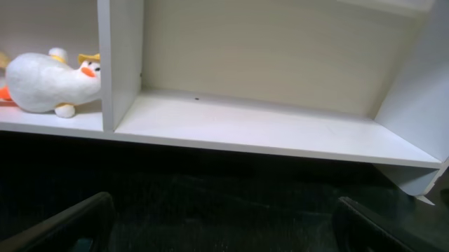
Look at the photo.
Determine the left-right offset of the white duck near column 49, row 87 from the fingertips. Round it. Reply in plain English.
It comes to 23 cm left.

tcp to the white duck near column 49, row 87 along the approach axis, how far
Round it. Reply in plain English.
About 20 cm, forward only.

